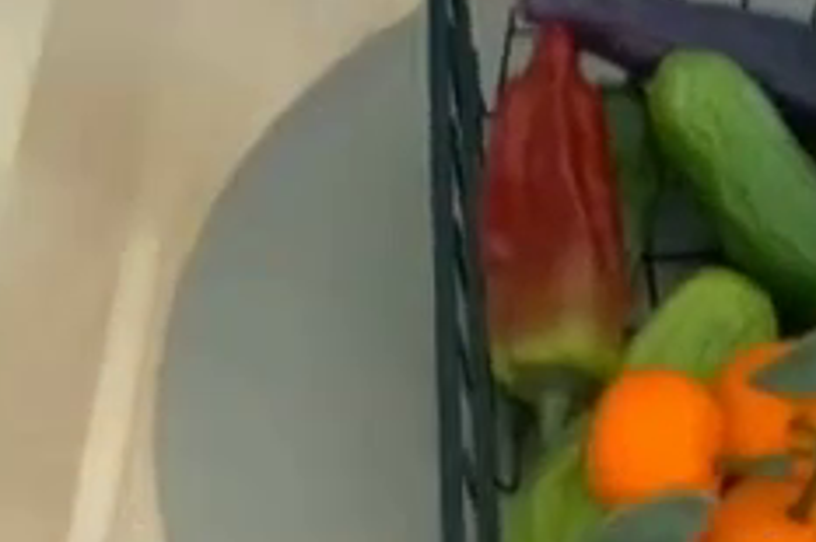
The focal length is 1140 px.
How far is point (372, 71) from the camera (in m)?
0.427
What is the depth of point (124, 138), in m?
0.422
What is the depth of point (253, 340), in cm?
39.2
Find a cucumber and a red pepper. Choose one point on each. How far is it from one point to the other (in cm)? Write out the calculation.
Cucumber: at (796, 229), depth ≈ 34.9 cm
Red pepper: at (555, 260), depth ≈ 32.0 cm
Offset across the image ≈ 8.3 cm
Depth offset = 34.9 - 32.0 = 2.9 cm
Distance = √(offset across the image² + depth offset²) = √(8.3² + 2.9²) = 8.8 cm
